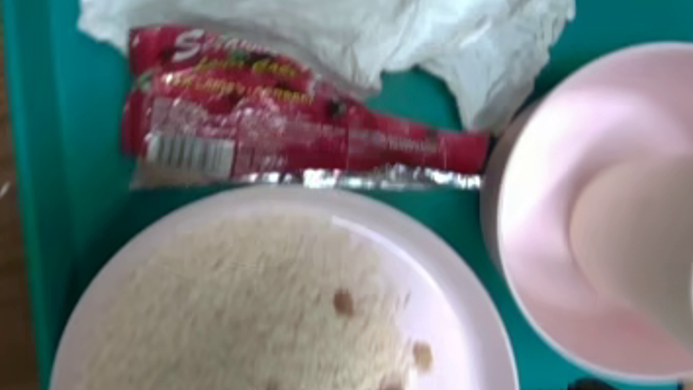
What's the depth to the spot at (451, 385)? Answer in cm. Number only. 27.4
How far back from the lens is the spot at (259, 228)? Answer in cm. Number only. 25.3
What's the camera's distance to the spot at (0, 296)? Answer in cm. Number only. 25.3
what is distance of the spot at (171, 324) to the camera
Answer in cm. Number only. 25.5
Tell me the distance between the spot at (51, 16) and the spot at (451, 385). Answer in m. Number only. 0.223
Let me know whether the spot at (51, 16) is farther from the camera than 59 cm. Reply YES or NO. NO
